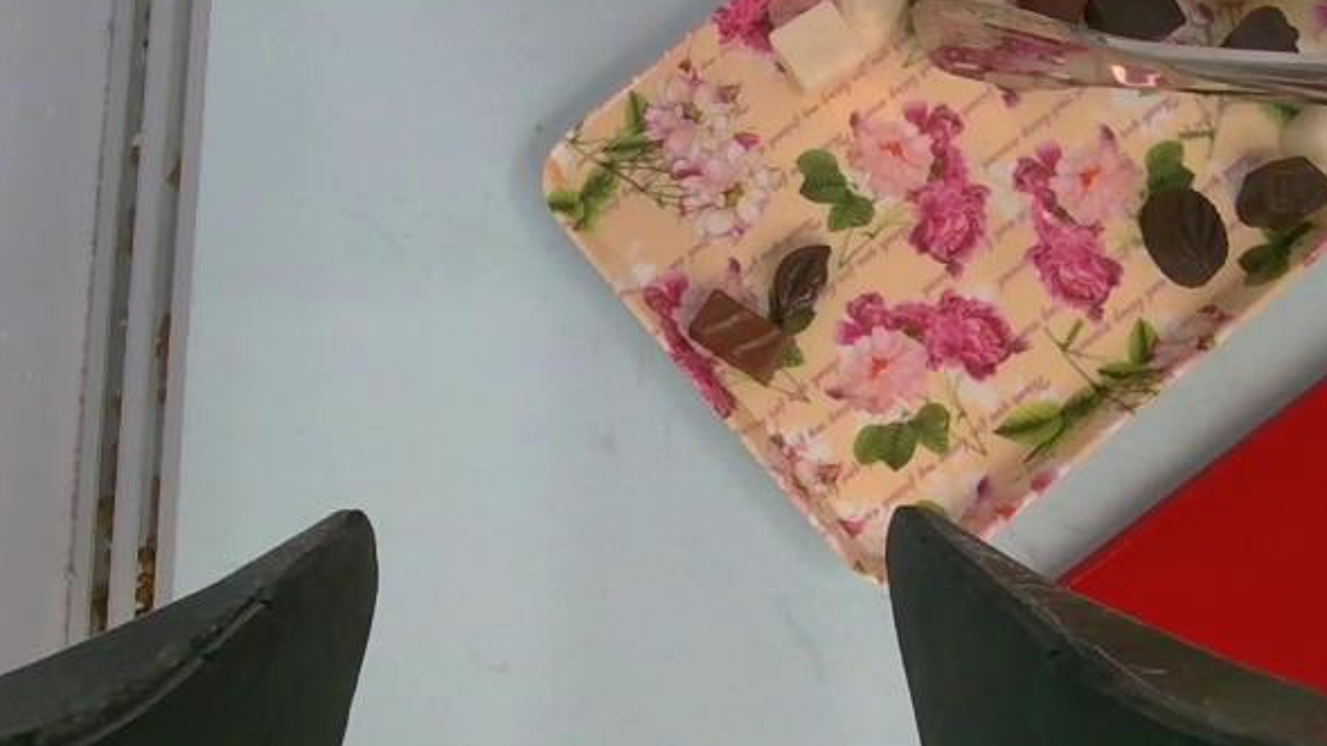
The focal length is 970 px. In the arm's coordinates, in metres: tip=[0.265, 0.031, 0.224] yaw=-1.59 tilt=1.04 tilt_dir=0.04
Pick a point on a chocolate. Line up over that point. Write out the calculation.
Chocolate: pixel (1183, 233)
Going straight down, the gripper lands at: (696, 548)
Error right in the image ≈ 0.176 m
Error up in the image ≈ 0.110 m
Image right, in the arm's axes = (cos(yaw), sin(yaw)) = (cos(-1.59), sin(-1.59)) = (-0.019, -1.000)
Image up, in the arm's axes = (-sin(yaw), cos(yaw)) = (1.000, -0.019)
Move = error right × image right + error up × image up = 0.176 × (-0.019, -1.000) + 0.110 × (1.000, -0.019) = (0.107, -0.178) m
Target = tip + move = (0.265, 0.031) + (0.107, -0.178) = (0.372, -0.147) m
Length of the move = √(0.107² + (-0.178)²) = 0.208 m
Lined up before moving (within 0.02 m)? 0.208 ≥ 0.02, so no
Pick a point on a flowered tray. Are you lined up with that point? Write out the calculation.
Flowered tray: pixel (999, 327)
Going straight down, the gripper lands at: (696, 548)
Error right in the image ≈ 0.112 m
Error up in the image ≈ 0.080 m
Image right, in the arm's axes = (cos(yaw), sin(yaw)) = (cos(-1.59), sin(-1.59)) = (-0.019, -1.000)
Image up, in the arm's axes = (-sin(yaw), cos(yaw)) = (1.000, -0.019)
Move = error right × image right + error up × image up = 0.112 × (-0.019, -1.000) + 0.080 × (1.000, -0.019) = (0.078, -0.114) m
Target = tip + move = (0.265, 0.031) + (0.078, -0.114) = (0.343, -0.083) m
Length of the move = √(0.078² + (-0.114)²) = 0.138 m
Lined up (within 0.02 m)? 0.138 ≥ 0.02, so no
